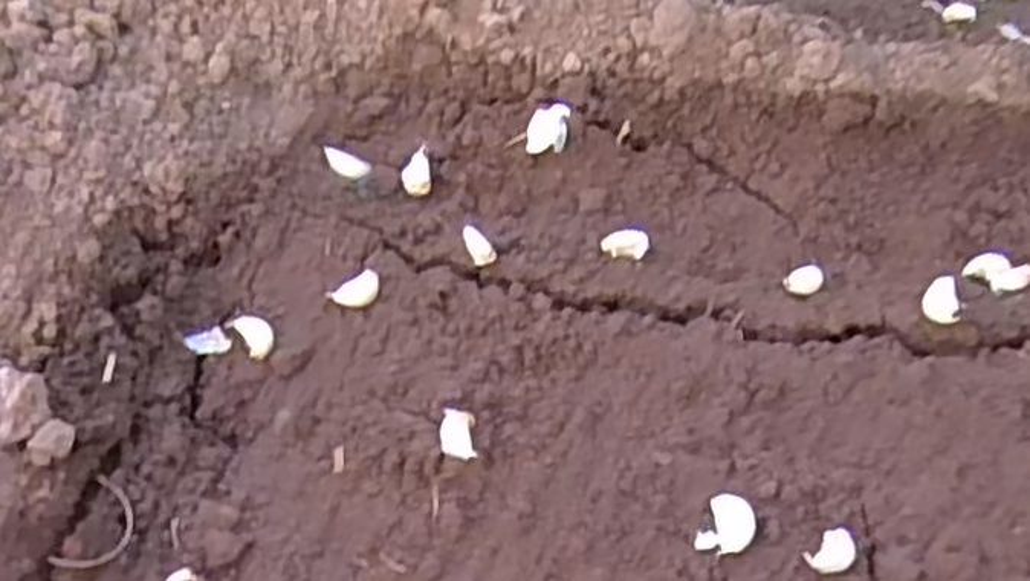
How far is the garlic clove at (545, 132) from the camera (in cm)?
80.4
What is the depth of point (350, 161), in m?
0.771
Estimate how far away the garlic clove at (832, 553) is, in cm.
59.7
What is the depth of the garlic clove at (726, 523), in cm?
60.5
